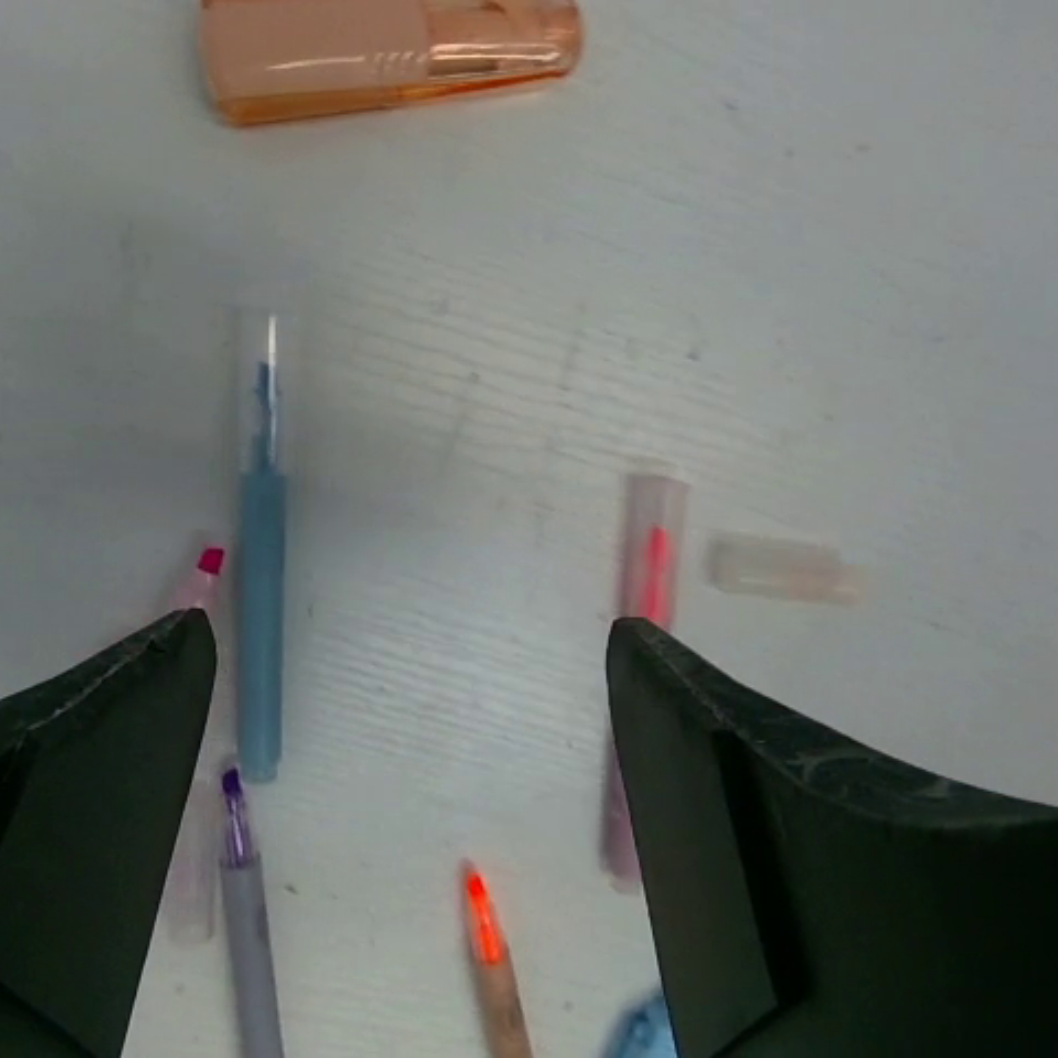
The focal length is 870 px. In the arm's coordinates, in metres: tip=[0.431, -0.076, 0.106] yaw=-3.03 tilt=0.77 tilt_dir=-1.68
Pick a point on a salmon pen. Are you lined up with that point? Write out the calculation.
Salmon pen: pixel (492, 955)
Spot straight below the gripper: (358, 561)
Error right in the image ≈ 0.037 m
Error up in the image ≈ -0.118 m
Image right, in the arm's axes = (cos(yaw), sin(yaw)) = (cos(-3.03), sin(-3.03)) = (-0.994, -0.111)
Image up, in the arm's axes = (-sin(yaw), cos(yaw)) = (0.111, -0.994)
Move = error right × image right + error up × image up = 0.037 × (-0.994, -0.111) + (-0.118) × (0.111, -0.994) = (-0.050, 0.113) m
New position = tip + move = (0.431, -0.076) + (-0.050, 0.113) = (0.381, 0.037) m
Distance to move = √((-0.050)² + 0.113²) = 0.124 m
Lined up (within 0.02 m)? 0.124 ≥ 0.02, so no
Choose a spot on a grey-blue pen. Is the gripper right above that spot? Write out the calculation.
Grey-blue pen: pixel (261, 620)
Spot straight below the gripper: (358, 561)
Error right in the image ≈ -0.025 m
Error up in the image ≈ -0.014 m
Image right, in the arm's axes = (cos(yaw), sin(yaw)) = (cos(-3.03), sin(-3.03)) = (-0.994, -0.111)
Image up, in the arm's axes = (-sin(yaw), cos(yaw)) = (0.111, -0.994)
Move = error right × image right + error up × image up = -0.025 × (-0.994, -0.111) + (-0.014) × (0.111, -0.994) = (0.023, 0.017) m
New position = tip + move = (0.431, -0.076) + (0.023, 0.017) = (0.454, -0.059) m
Distance to move = √(0.023² + 0.017²) = 0.029 m
Lined up (within 0.02 m)? 0.029 ≥ 0.02, so no
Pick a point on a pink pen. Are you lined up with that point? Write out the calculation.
Pink pen: pixel (655, 576)
Spot straight below the gripper: (358, 561)
Error right in the image ≈ 0.081 m
Error up in the image ≈ -0.006 m
Image right, in the arm's axes = (cos(yaw), sin(yaw)) = (cos(-3.03), sin(-3.03)) = (-0.994, -0.111)
Image up, in the arm's axes = (-sin(yaw), cos(yaw)) = (0.111, -0.994)
Move = error right × image right + error up × image up = 0.081 × (-0.994, -0.111) + (-0.006) × (0.111, -0.994) = (-0.081, -0.003) m
New position = tip + move = (0.431, -0.076) + (-0.081, -0.003) = (0.350, -0.079) m
Distance to move = √((-0.081)² + (-0.003)²) = 0.081 m
Lined up (within 0.02 m)? 0.081 ≥ 0.02, so no
